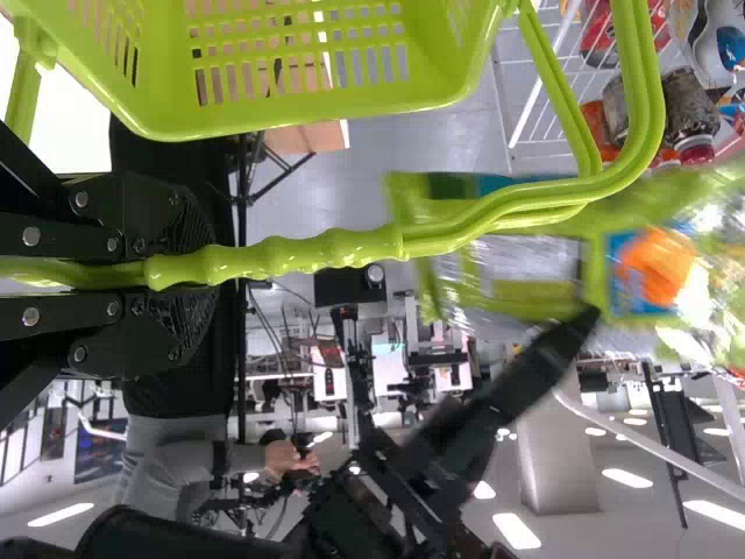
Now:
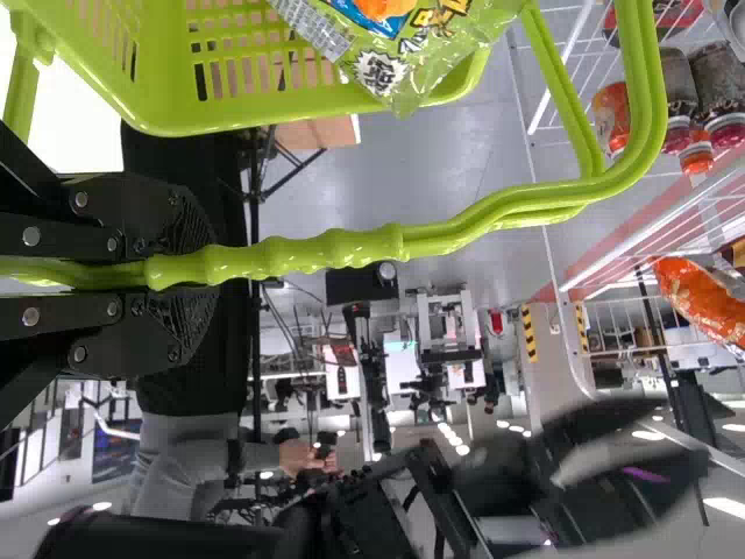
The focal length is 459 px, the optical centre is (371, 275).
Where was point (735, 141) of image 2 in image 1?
[702, 161]
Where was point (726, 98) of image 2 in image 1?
[694, 120]
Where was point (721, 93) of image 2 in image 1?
[689, 115]
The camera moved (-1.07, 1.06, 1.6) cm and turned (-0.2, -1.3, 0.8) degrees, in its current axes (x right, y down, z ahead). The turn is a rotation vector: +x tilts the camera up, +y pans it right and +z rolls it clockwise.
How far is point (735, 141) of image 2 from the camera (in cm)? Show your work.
In image 1: (702, 161)
Lens distortion: small
Corrected for the turn = (702, 161) rotated by (0.2, 1.3, -0.8) degrees = (717, 153)
Parallax in x = 717 - 735 = -18 px
Pixels from centre = 717 - 371 = 346 px
Depth = (focal length * move right - pixels from centre * move ahead) / parallax = (459 * (-1.07) - 346 * 1.6) / (-18) = (-491.13 - 553.6) / (-18) = -1044.73 / (-18) = 58.0 cm
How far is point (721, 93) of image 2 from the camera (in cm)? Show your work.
In image 1: (689, 115)
Lens distortion: small
Corrected for the turn = (689, 115) rotated by (0.2, 1.3, -0.8) degrees = (703, 106)
Parallax in x = 703 - 721 = -18 px
Pixels from centre = 703 - 371 = 332 px
Depth = (focal length * move right - pixels from centre * move ahead) / parallax = (459 * (-1.07) - 332 * 1.6) / (-18) = (-491.13 - 531.2) / (-18) = -1022.33 / (-18) = 56.8 cm
